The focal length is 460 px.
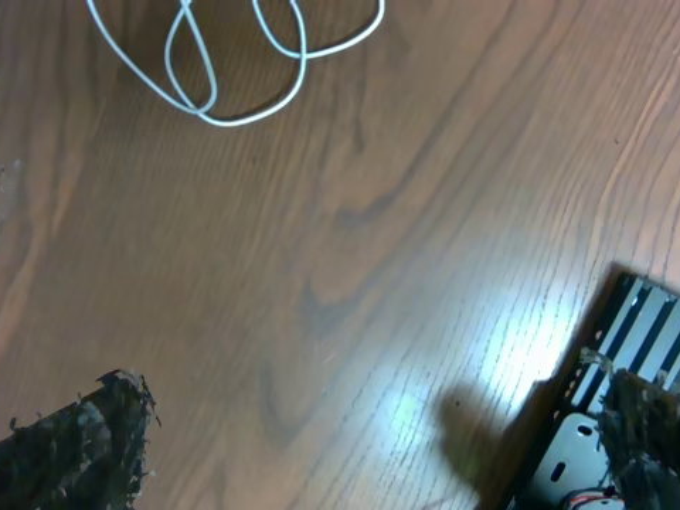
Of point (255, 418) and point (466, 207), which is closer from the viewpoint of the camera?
point (466, 207)

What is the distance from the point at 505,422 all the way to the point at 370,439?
0.341ft

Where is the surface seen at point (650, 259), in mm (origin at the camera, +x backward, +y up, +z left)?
(-326, -4, -230)

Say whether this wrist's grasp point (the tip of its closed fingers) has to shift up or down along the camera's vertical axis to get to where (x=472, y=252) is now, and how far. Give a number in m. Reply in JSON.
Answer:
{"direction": "up", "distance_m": 0.036}

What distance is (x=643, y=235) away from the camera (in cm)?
32.5

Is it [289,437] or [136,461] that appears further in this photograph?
[289,437]

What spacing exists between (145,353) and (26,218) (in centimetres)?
13.1

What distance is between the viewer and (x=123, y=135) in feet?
1.101

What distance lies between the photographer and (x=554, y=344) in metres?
0.337

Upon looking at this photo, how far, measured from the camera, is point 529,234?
32.9 centimetres

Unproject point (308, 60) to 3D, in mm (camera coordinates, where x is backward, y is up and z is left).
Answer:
(-322, 137, 22)

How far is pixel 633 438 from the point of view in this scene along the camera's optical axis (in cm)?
8.0

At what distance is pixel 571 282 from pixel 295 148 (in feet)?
0.738

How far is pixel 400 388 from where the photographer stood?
1.136ft

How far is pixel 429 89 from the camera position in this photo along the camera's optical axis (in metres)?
0.321

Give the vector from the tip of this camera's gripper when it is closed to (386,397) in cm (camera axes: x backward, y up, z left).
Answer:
(-25.3, -7.4, -3.1)

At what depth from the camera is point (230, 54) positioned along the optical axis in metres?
0.324

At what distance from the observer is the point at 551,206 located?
1.068 feet

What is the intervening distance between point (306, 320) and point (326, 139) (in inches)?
5.23

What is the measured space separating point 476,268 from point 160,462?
0.285 meters

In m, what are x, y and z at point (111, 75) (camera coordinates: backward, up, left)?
(-0.331, 0.127, 0.162)

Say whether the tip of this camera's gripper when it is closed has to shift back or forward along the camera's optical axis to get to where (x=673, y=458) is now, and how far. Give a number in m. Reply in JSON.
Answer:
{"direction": "back", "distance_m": 0.025}

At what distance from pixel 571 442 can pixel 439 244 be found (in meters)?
0.166

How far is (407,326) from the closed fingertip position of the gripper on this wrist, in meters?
0.251

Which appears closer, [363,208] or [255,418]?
[363,208]
